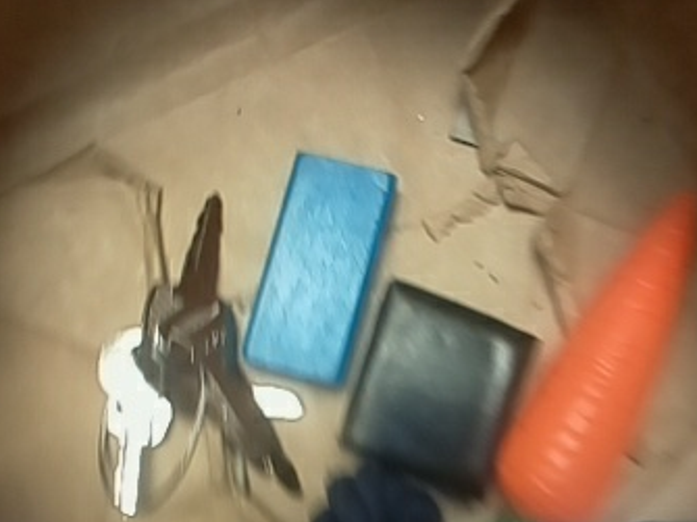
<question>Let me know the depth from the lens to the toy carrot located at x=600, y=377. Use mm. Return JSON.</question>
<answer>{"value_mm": 172}</answer>
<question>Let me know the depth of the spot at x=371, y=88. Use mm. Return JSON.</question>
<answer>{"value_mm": 207}</answer>
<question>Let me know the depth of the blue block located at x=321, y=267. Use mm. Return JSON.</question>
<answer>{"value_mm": 187}</answer>
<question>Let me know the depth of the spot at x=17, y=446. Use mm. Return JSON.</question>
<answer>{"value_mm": 184}</answer>
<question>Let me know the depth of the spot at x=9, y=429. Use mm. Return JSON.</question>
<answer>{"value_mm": 185}</answer>
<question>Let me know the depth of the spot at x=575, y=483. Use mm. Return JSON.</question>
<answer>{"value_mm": 164}</answer>
